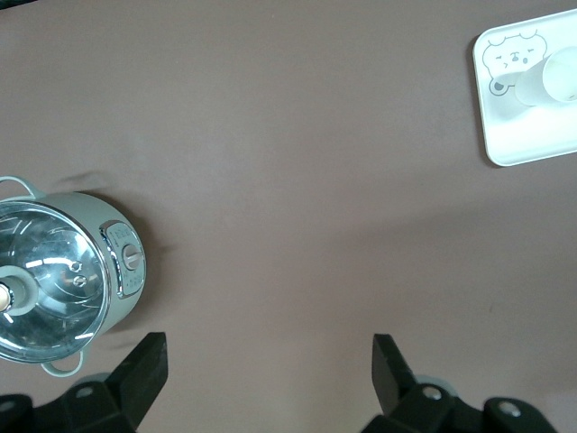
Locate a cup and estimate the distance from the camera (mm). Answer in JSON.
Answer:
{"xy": [552, 79], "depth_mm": 519}

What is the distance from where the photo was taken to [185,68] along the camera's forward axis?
0.58 m

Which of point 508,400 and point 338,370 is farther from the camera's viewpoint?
point 338,370

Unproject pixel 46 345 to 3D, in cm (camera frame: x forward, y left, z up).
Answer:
(51.3, 36.3, -18.6)

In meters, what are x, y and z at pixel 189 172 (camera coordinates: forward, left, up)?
(0.603, 0.175, 0.082)

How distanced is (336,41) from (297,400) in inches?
25.19

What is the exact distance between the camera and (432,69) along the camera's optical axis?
571 mm

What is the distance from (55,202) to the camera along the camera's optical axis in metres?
0.51

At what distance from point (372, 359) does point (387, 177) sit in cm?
48.5

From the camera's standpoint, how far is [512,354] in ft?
2.07

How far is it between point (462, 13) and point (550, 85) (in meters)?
0.18

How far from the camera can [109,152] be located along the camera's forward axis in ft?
1.97

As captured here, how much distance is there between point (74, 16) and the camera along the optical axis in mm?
574

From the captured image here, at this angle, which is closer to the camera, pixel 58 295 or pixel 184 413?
pixel 58 295

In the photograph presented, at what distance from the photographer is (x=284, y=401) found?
65.4cm

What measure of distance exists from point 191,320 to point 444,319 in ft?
1.51

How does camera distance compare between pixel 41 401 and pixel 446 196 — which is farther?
pixel 41 401

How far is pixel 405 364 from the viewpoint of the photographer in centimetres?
12.3
